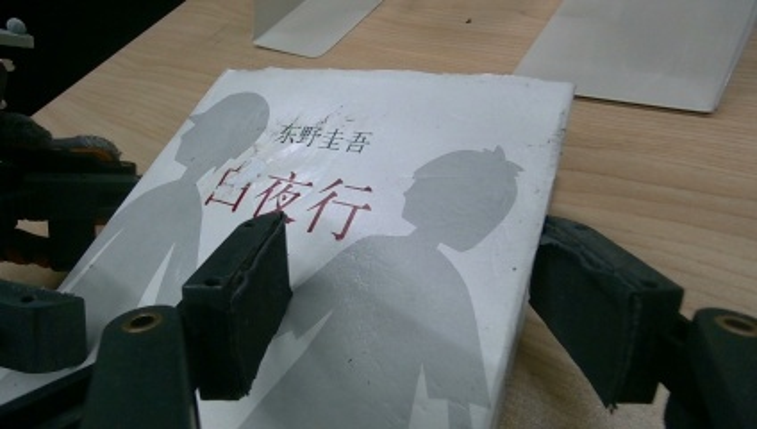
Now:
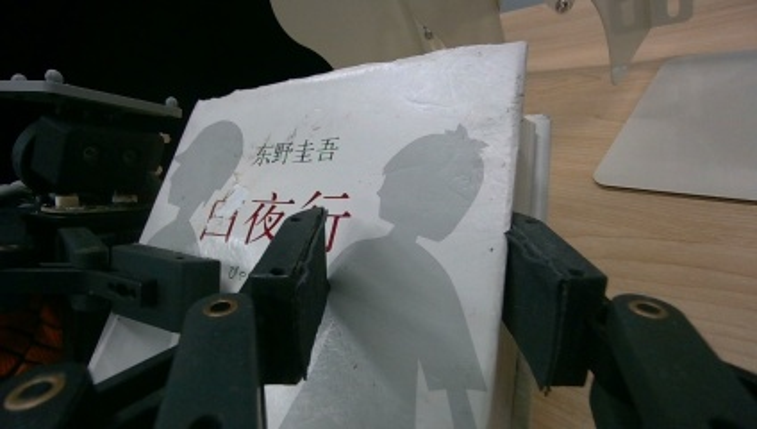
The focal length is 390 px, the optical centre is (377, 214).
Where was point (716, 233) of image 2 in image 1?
[621, 139]
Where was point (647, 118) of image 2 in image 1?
[571, 17]
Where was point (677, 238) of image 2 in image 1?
[584, 144]
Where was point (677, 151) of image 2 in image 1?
[596, 52]
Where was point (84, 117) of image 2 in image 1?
moved
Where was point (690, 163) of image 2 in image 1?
[606, 66]
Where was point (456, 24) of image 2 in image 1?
out of view
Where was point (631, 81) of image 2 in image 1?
out of view
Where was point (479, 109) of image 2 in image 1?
moved
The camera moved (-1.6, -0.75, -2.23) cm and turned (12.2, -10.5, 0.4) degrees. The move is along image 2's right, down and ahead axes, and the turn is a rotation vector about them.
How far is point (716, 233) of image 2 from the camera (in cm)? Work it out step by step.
Match in image 1: (621, 139)
Lens distortion: small
Corrected for the turn = (621, 139) rotated by (-12.2, 10.5, -0.4) degrees = (728, 216)
Shift in y = 216 - 233 = -17 px
Pixels from centre = 216 - 214 = 2 px
Depth = (focal length * move down - pixels from centre * move ahead) / shift = (390 * (-0.75) - 2 * (-2.23)) / (-17) = (-292.5 - (-4.46)) / (-17) = -288.04 / (-17) = 16.9 cm
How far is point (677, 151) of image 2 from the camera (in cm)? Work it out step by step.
Match in image 1: (596, 52)
Lens distortion: small
Corrected for the turn = (596, 52) rotated by (-12.2, 10.5, -0.4) degrees = (681, 127)
Shift in y = 127 - 151 = -24 px
Pixels from centre = 127 - 214 = -87 px
Depth = (focal length * move down - pixels from centre * move ahead) / shift = (390 * (-0.75) - (-87) * (-2.23)) / (-24) = (-292.5 - 194.01) / (-24) = -486.51 / (-24) = 20.3 cm
